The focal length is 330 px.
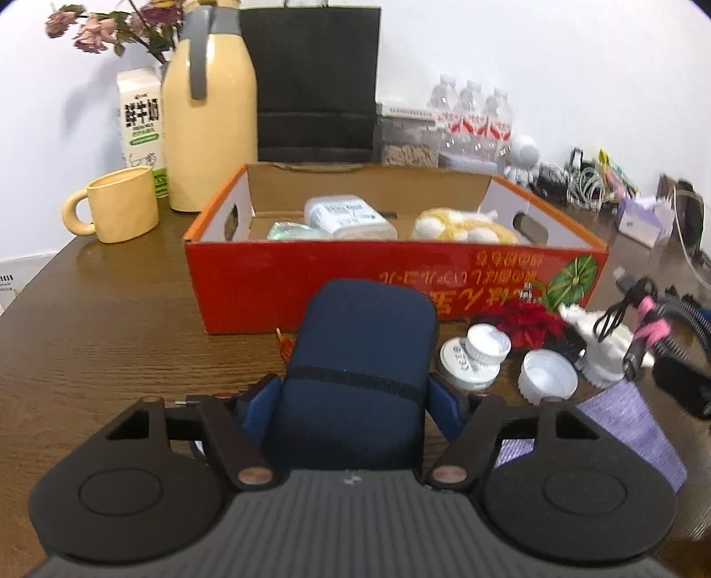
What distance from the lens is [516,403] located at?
177mm

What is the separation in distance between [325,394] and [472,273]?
135 mm

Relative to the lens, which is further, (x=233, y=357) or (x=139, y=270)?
(x=139, y=270)

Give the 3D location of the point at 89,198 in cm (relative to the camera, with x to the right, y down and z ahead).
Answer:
(-32.1, -12.0, 29.6)

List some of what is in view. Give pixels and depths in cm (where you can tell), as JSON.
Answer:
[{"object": "wooden table", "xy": [111, 311], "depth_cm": 22.4}, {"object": "navy blue zip pouch", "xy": [360, 356], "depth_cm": 12.9}, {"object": "yellow plush toy", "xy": [462, 225], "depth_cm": 25.1}, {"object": "red flower", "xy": [529, 323], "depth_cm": 18.8}, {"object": "red cardboard box", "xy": [311, 280]}, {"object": "white pack", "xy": [347, 216], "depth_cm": 29.2}]

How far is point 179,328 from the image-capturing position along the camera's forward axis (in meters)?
0.217

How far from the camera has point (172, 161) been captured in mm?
371

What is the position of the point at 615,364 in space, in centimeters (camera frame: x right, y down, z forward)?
(17.9, 4.6, 17.1)

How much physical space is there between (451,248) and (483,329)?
0.057 meters

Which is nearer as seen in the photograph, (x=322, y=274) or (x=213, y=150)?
(x=322, y=274)

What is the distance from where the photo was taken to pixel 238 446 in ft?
0.227

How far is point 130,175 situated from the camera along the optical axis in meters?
0.356

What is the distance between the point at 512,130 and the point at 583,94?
10.35 inches

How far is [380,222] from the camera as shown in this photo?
0.287 m

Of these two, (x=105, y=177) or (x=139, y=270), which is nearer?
(x=139, y=270)

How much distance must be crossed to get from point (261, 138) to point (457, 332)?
1.488 feet

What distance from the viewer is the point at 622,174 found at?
66.8cm

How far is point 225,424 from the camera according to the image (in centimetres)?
7.9
